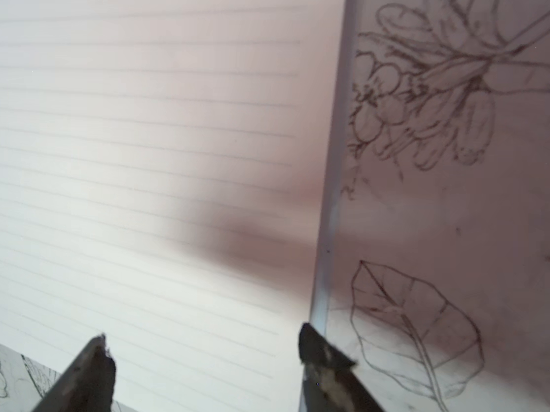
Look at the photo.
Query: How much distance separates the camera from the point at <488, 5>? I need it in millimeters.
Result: About 88 millimeters from the camera.
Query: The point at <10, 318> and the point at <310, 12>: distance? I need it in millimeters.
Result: Around 213 millimeters, point to point.
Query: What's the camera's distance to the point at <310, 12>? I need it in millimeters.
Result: Looks like 94 millimeters.
